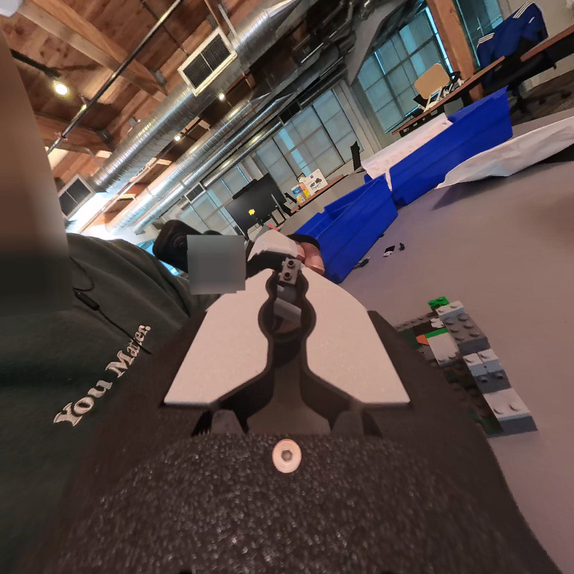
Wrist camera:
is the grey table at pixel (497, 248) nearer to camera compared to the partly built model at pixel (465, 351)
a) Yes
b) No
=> b) No
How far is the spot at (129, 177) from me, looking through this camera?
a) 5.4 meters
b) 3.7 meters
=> b) 3.7 meters
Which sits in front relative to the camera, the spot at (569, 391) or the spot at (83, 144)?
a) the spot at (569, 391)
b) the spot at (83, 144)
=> a) the spot at (569, 391)
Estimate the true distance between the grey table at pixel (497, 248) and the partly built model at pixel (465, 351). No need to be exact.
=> 0.2 meters
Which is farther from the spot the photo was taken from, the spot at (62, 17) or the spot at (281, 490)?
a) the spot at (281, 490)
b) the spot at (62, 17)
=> b) the spot at (62, 17)
